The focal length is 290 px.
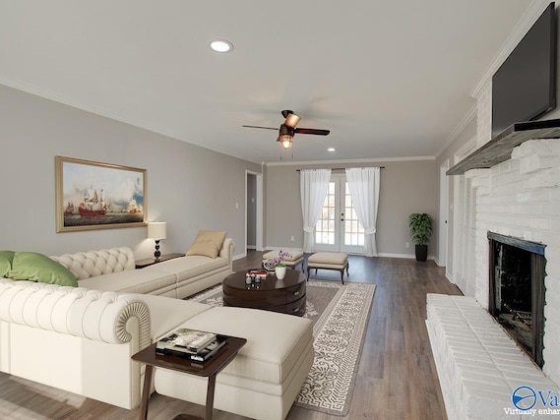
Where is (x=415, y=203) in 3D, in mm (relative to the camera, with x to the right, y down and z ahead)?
(3262, -165, 6836)

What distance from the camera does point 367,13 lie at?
1.82 metres

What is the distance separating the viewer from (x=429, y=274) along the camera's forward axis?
526 centimetres

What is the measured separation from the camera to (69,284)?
2394 millimetres

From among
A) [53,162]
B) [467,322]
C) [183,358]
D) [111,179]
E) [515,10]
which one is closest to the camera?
[183,358]

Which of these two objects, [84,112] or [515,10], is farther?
[84,112]

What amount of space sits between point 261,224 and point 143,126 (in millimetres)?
4342

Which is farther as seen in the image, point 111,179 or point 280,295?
point 111,179

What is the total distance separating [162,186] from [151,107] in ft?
4.73

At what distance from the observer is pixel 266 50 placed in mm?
2282

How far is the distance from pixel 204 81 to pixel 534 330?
3.20 meters

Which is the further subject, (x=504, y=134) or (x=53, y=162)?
(x=53, y=162)

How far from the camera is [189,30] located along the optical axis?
2057mm

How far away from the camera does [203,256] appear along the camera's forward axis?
4.56 meters

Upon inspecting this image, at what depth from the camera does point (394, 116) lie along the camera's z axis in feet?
12.6

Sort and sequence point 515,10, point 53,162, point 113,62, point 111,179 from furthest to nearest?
point 111,179 → point 53,162 → point 113,62 → point 515,10

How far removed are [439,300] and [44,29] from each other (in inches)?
149

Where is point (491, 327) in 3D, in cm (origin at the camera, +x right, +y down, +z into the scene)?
(156, 86, 208)

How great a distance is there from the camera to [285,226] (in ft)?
26.5

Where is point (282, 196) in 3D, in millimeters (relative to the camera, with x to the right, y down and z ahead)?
(95, -382, 8066)

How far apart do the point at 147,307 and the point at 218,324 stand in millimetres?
458

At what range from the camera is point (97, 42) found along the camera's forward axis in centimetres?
227

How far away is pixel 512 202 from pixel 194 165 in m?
4.81
